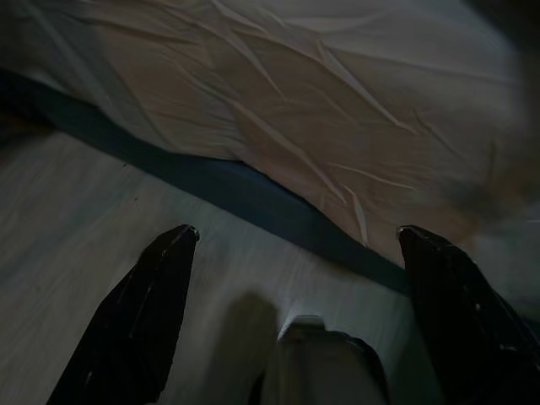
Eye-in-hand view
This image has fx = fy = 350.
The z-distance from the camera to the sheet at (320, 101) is 24.2 cm.
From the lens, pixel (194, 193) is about 62.3 cm away.
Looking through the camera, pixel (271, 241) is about 61.3 cm away.
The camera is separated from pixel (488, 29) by 18.9 cm.
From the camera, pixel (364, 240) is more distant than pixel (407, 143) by 11.1 cm.
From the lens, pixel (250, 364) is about 53.2 cm away.
